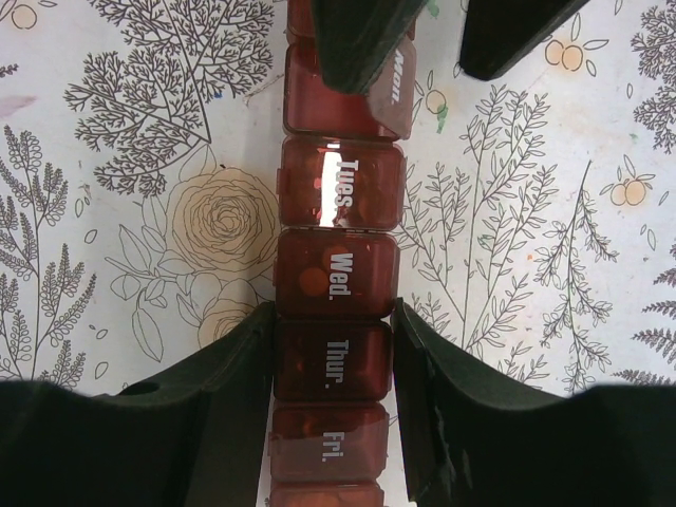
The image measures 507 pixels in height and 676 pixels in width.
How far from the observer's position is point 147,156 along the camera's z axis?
141 mm

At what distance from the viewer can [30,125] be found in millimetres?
135

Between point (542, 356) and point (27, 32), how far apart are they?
22.0 centimetres

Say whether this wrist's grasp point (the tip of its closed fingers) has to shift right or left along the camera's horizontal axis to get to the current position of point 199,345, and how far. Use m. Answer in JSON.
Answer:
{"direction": "left", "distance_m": 0.049}

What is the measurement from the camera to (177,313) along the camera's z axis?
14.8 cm

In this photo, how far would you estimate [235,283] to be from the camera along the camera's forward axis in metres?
0.150

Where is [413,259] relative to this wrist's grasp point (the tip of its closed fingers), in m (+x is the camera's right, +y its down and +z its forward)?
(0.030, -0.019, 0.010)

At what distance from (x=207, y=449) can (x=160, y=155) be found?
0.106 metres

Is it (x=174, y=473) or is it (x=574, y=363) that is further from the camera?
(x=574, y=363)

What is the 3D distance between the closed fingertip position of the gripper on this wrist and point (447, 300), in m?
0.046

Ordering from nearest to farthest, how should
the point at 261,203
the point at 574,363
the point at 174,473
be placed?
1. the point at 174,473
2. the point at 261,203
3. the point at 574,363

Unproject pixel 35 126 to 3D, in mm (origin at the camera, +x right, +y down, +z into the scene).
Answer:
(-100, -43, 135)

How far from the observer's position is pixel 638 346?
0.587ft

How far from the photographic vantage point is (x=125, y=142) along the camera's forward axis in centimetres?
13.9

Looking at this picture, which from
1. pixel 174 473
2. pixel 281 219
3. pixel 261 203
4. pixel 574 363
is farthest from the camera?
pixel 574 363

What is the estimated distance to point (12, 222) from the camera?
0.137 metres

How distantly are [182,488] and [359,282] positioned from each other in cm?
8.0

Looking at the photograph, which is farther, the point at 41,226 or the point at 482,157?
the point at 482,157

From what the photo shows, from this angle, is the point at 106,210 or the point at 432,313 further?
the point at 432,313

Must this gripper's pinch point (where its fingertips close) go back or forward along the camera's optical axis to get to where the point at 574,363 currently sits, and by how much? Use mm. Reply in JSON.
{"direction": "forward", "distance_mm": 26}

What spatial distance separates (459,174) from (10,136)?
156 mm

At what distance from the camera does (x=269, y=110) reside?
5.72 inches

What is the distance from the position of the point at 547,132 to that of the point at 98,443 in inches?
6.84

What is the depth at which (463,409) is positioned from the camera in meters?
0.063

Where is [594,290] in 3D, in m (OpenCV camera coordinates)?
(0.107, 0.014, 0.173)

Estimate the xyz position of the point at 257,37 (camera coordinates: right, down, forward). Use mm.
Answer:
(-28, -76, 142)

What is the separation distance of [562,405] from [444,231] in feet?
0.404
